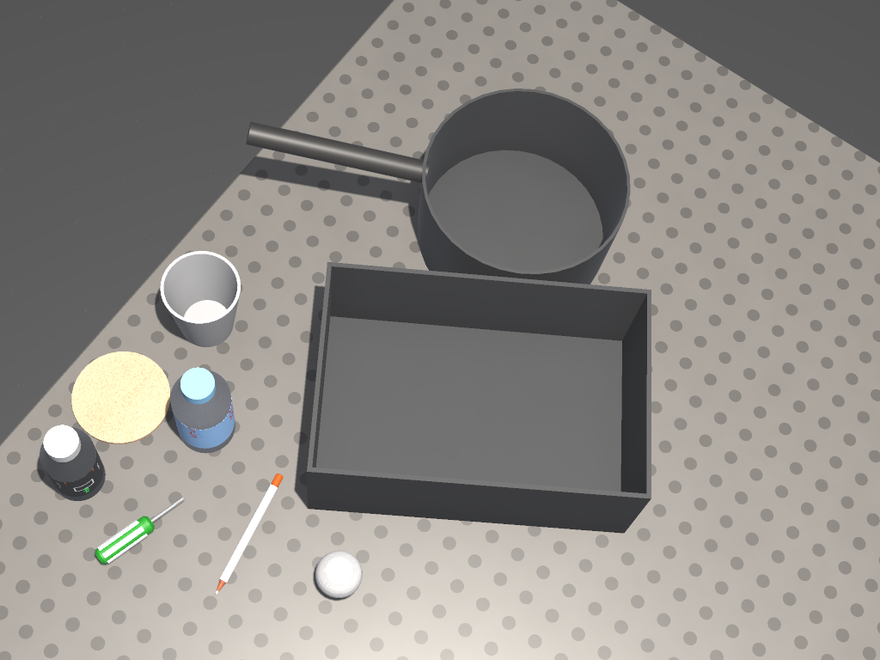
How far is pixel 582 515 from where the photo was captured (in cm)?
131.5

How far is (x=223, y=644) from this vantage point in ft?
4.250

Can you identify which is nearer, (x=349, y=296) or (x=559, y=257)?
(x=349, y=296)

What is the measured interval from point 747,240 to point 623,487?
1.021 ft

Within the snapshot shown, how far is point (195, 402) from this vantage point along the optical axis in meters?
1.266

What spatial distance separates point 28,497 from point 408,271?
1.343 feet

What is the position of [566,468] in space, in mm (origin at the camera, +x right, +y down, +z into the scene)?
(122, 133, 1381)

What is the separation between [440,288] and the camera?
52.95 inches

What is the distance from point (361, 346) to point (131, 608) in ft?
1.080

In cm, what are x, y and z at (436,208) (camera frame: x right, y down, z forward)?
(-0.4, -12.5, 147.6)

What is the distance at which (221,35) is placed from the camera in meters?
2.520

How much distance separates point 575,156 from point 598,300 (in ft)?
0.642

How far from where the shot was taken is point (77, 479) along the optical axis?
1276 mm

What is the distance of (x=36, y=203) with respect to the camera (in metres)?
2.368

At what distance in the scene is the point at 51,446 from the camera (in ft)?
4.083

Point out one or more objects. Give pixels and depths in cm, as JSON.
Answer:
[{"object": "pot", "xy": [501, 185], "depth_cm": 149.2}, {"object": "pen", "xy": [249, 531], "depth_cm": 132.9}]

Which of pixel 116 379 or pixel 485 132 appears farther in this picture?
pixel 485 132
